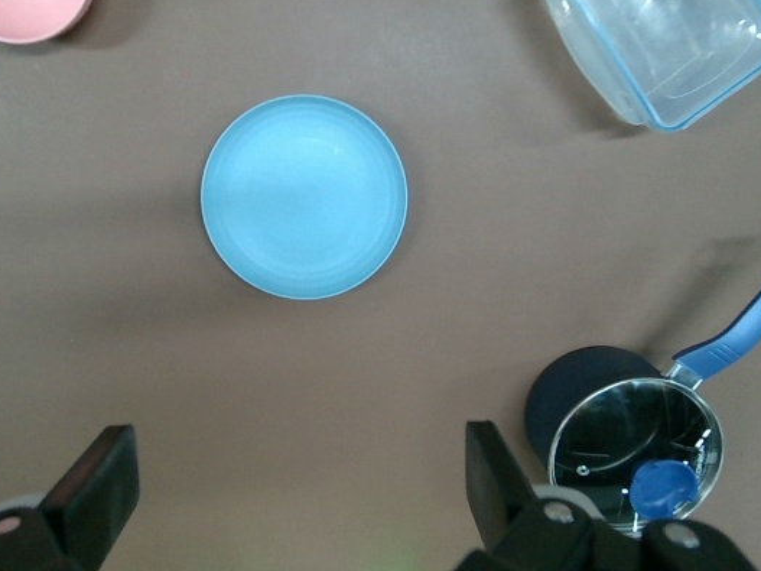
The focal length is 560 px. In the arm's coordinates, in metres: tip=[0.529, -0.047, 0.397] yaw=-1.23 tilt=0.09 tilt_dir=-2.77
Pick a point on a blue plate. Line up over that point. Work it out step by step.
Blue plate: pixel (302, 181)
Spot straight below the gripper: (323, 204)
Offset right in the image ≈ -0.020 m
Offset up in the image ≈ 0.023 m
Image right, in the arm's axes = (cos(yaw), sin(yaw)) = (cos(-1.23), sin(-1.23)) = (0.334, -0.942)
Image up, in the arm's axes = (-sin(yaw), cos(yaw)) = (0.942, 0.334)
Move = offset right * image right + offset up * image up = -0.020 * (0.334, -0.942) + 0.023 * (0.942, 0.334) = (0.015, 0.027) m
New position = tip + move = (0.529, -0.047) + (0.015, 0.027) = (0.544, -0.020) m
Distance to move = sqrt(0.015^2 + 0.027^2) = 0.031 m
Lined up before moving (within 0.02 m)? 0.031 >= 0.02, so no
